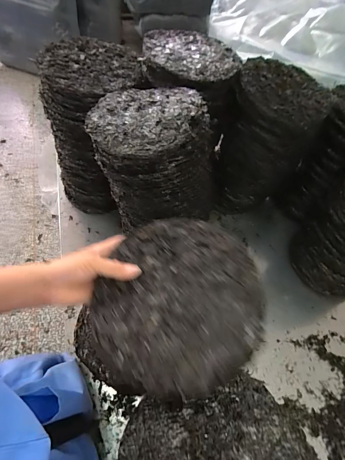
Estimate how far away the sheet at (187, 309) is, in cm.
32.1
